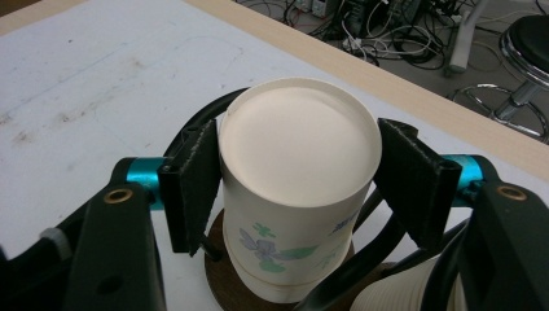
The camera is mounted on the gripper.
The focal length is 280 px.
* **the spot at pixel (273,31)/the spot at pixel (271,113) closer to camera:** the spot at pixel (271,113)
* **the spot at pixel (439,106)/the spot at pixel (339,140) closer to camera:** the spot at pixel (339,140)
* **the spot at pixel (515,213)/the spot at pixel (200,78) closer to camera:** the spot at pixel (515,213)
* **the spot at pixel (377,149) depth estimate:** 0.093 m
